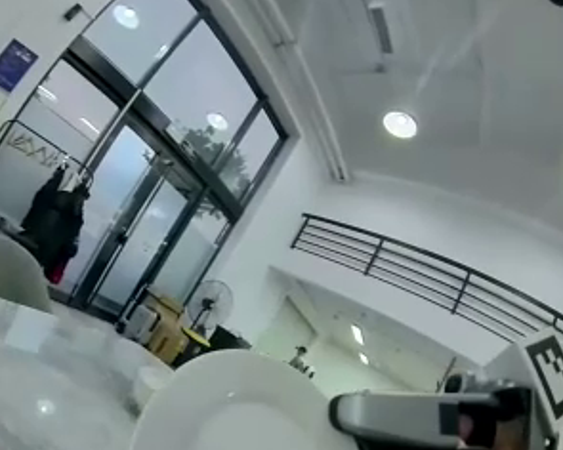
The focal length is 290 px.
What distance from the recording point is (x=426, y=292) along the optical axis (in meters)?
4.599

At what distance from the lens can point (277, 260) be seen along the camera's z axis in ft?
18.917

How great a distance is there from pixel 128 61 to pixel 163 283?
2.998 m

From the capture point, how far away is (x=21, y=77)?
191.2cm

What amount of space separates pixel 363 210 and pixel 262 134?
2280mm

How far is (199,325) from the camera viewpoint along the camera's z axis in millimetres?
4200

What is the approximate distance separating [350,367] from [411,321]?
2902mm

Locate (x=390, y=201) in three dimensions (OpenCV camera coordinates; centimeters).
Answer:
(200.5, -48.4, 580.4)

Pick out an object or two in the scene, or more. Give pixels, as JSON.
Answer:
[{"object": "pale plate", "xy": [216, 412]}]

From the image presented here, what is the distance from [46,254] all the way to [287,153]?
4.645m

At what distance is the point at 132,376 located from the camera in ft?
1.247

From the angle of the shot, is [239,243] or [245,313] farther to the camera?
[245,313]

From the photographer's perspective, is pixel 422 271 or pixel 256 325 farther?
pixel 256 325

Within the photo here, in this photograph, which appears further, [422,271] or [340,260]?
[340,260]

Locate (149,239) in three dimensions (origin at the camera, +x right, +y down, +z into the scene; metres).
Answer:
(-1.750, 0.126, 3.697)

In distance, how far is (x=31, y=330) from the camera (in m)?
0.280

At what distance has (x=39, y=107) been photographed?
2265mm

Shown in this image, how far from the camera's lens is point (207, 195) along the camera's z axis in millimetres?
4445
